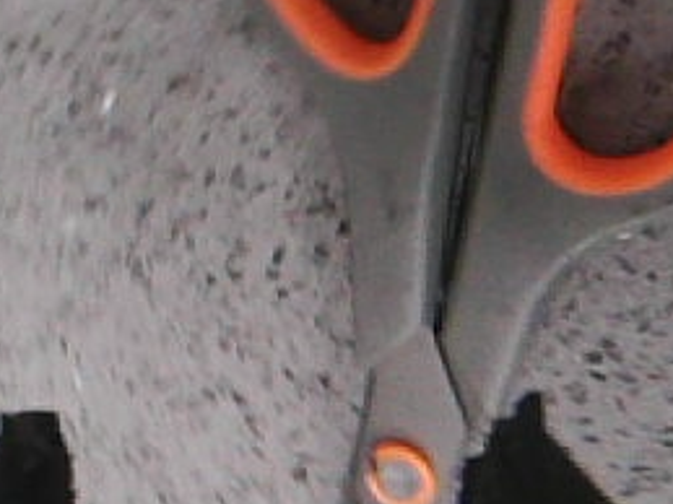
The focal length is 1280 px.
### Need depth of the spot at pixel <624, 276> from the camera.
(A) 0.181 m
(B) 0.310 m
(A) 0.181 m

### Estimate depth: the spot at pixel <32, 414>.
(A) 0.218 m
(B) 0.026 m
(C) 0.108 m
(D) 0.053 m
(A) 0.218 m

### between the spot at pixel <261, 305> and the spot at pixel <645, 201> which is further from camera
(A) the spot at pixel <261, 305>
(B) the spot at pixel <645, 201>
(A) the spot at pixel <261, 305>

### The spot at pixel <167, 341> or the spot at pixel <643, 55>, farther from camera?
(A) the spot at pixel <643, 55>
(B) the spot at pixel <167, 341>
(B) the spot at pixel <167, 341>

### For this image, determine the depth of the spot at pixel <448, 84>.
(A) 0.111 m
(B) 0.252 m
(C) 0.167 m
(C) 0.167 m

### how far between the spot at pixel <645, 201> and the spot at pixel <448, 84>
0.029 m

